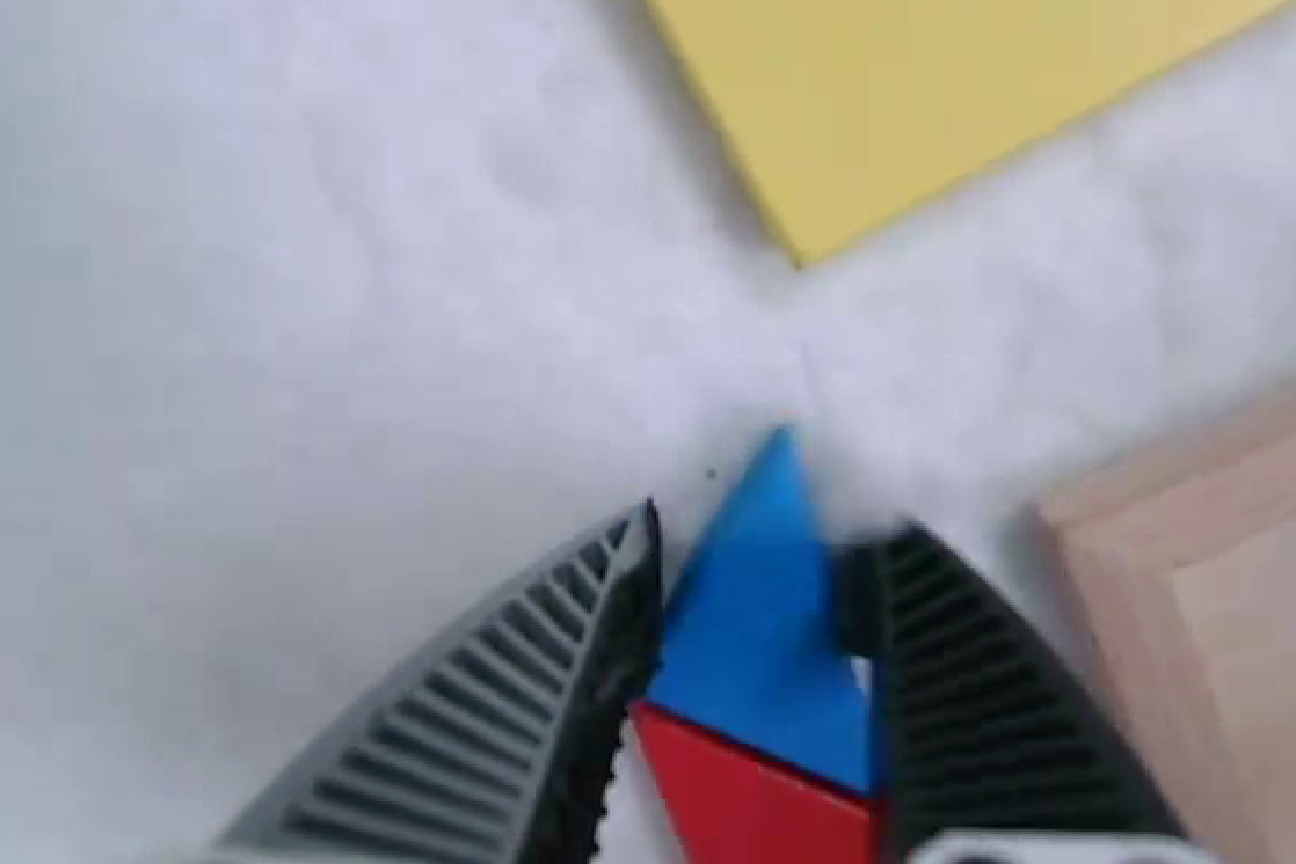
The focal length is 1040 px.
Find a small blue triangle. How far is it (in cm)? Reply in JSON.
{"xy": [754, 668], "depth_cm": 11.9}
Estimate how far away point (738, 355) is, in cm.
11.4
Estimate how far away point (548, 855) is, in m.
0.083
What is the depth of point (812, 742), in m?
0.122
